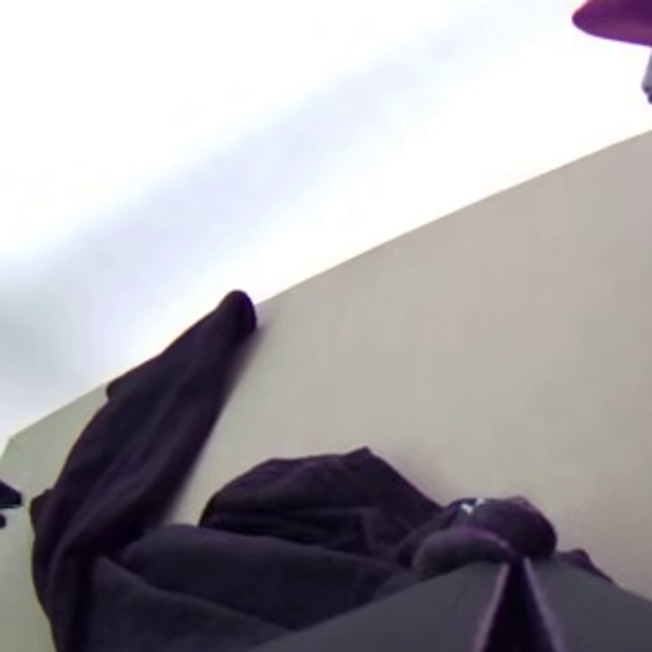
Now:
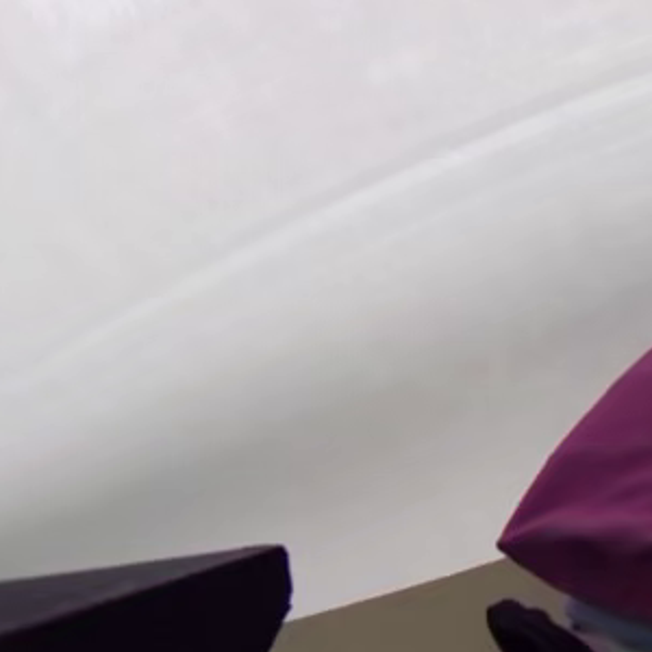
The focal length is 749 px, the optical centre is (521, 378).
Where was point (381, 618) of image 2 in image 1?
[490, 204]
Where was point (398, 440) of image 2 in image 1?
[511, 46]
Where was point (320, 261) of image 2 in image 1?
out of view
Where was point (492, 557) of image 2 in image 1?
[597, 148]
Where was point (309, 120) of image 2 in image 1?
out of view
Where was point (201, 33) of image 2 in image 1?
out of view
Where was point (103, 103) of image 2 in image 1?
out of view
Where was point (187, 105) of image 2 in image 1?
out of view
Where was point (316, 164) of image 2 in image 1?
out of view
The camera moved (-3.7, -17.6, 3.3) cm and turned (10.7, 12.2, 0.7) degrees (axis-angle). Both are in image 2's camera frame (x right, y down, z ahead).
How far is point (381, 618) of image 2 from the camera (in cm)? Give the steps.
Match in image 1: (490, 204)
Lens distortion: too large to triangulate
Depth: about 45.3 cm
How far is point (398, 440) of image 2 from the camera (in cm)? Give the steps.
Match in image 1: (511, 46)
Lens distortion: too large to triangulate
Depth: about 47.2 cm
